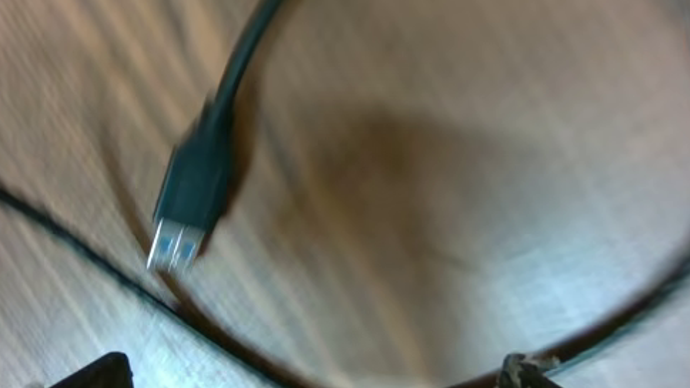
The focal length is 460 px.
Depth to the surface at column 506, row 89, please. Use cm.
11.9 cm
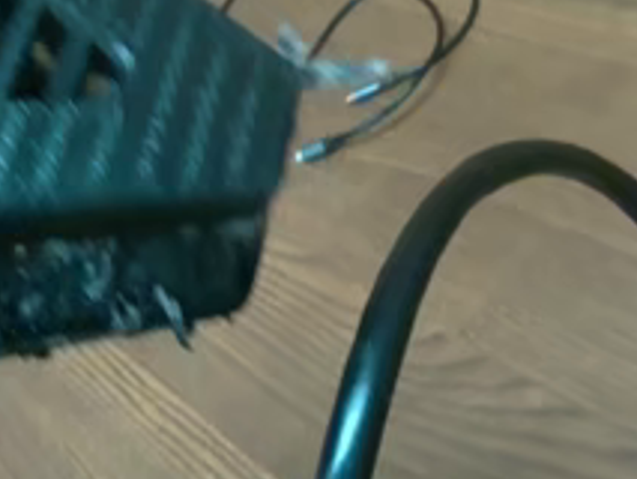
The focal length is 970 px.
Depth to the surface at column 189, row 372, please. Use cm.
64.0 cm
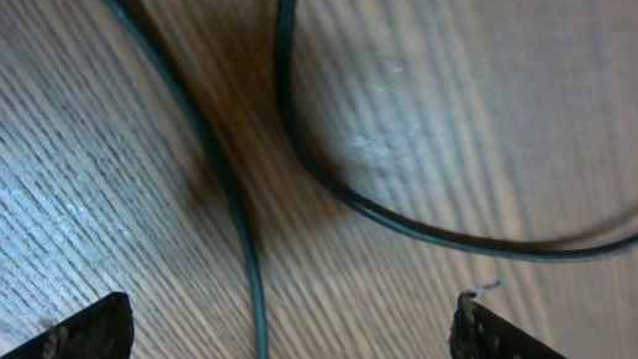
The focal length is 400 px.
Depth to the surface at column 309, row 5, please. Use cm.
10.3 cm
